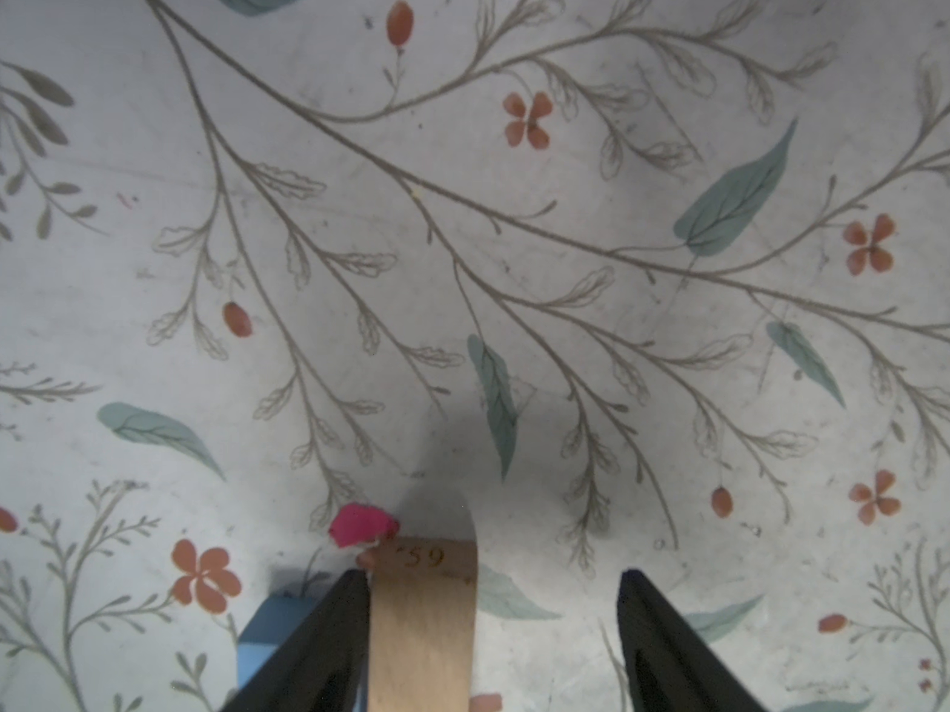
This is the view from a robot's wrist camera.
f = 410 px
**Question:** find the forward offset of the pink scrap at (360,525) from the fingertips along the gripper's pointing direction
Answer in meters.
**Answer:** 0.013 meters

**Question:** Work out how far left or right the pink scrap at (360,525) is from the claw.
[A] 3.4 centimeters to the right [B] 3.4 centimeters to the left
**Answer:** B

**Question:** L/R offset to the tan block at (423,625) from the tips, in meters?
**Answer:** 0.015 meters to the left

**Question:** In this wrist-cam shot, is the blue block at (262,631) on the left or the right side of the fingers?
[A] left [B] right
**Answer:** A

